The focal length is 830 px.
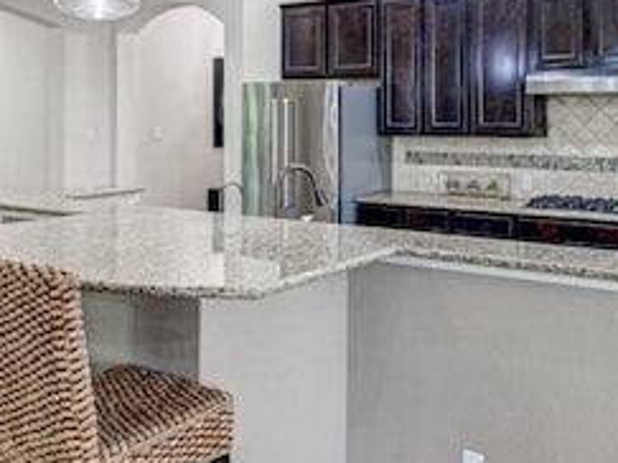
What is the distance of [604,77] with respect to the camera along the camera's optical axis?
4.97 metres

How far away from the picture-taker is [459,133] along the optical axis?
559 centimetres

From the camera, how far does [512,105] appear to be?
17.6 feet

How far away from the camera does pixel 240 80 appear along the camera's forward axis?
604 centimetres

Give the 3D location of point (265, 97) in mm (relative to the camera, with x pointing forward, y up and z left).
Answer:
(5796, 927, 305)

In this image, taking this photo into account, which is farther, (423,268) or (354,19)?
(354,19)

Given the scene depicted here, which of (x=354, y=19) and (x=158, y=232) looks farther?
(x=354, y=19)

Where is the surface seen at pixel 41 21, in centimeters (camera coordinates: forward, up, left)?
(651, 165, 211)

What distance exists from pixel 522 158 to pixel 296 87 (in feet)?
5.29

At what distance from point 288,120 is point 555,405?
366cm

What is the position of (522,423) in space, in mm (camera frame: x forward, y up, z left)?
(2409, -550, -610)

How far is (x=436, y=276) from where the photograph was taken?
2542mm

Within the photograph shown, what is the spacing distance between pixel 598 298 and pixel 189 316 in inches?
43.2

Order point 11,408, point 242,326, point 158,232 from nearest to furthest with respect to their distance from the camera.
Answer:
point 11,408 < point 242,326 < point 158,232

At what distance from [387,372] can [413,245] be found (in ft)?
1.47

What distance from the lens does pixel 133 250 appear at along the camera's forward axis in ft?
7.57

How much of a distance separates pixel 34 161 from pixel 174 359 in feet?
22.2

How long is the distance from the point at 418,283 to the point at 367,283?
18cm

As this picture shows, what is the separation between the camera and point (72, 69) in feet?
22.2

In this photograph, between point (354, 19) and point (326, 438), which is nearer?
point (326, 438)

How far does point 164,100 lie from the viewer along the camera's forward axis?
7778 mm

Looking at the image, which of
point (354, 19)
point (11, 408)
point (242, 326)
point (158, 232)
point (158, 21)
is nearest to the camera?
point (11, 408)

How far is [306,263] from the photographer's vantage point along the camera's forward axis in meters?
2.13
